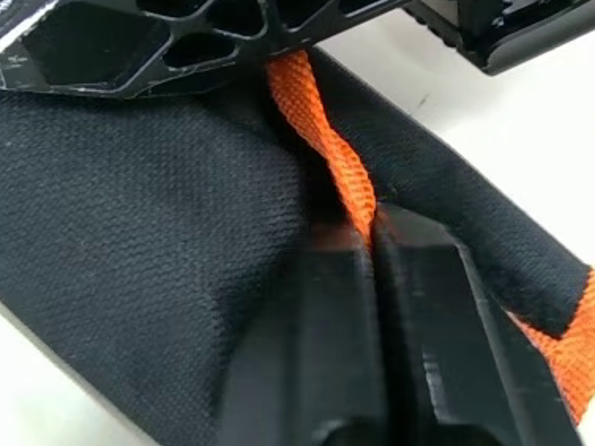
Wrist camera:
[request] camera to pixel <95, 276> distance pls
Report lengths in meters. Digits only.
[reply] 0.091
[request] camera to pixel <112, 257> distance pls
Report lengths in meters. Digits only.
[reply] 0.091
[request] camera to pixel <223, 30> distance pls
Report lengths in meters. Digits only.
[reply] 0.090
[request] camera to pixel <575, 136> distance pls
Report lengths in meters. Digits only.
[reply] 0.137
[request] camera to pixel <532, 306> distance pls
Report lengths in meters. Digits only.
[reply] 0.102
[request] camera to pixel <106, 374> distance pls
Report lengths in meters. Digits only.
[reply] 0.091
